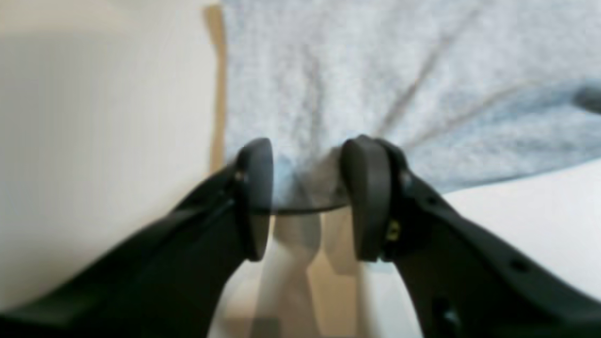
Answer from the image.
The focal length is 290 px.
(1) For my depth test, please say which of point [85, 32] and point [231, 126] is the farther object.
Solution: point [85, 32]
(2) For my depth test, please say which of point [353, 129] and point [72, 130] is the farther object.
Solution: point [72, 130]
(3) For my depth test, please say which of point [263, 40] and point [451, 157] is the farther object.
Solution: point [263, 40]
(4) Given 360 millimetres, is point [135, 222] nearer the camera than that?
Solution: yes
